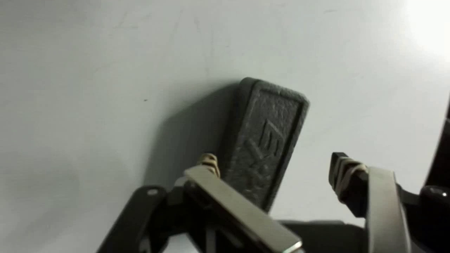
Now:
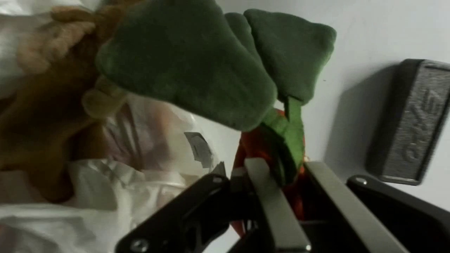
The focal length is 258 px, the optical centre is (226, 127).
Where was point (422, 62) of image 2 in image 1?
[258, 83]
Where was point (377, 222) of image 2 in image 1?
on the gripper
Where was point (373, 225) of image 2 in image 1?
on the gripper
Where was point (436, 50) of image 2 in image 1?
[285, 67]
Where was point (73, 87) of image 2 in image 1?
out of view
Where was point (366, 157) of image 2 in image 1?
hidden
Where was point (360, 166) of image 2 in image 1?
hidden
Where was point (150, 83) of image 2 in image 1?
moved
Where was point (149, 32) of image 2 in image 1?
out of view
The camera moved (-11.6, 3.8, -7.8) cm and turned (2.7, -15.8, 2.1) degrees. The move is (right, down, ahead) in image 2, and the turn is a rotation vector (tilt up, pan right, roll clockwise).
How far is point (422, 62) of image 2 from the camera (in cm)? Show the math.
Same point in image 1: (258, 83)
Lens distortion: small
Without the rotation = (258, 83) rotated by (-2.7, 15.8, -2.1) degrees = (333, 90)
Shift in x = 333 - 422 = -89 px
Pixels from centre = 333 - 226 = 107 px
Depth = (focal length * move right - pixels from centre * move ahead) / shift = (258 * (-11.6) - 107 * (-7.8)) / (-89) = (-2992.8 - (-834.6)) / (-89) = -2158.2 / (-89) = 24.2 cm
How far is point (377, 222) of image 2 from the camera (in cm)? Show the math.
Same point in image 1: it moves with the camera, so can't triangulate
Estimated depth: about 8.5 cm
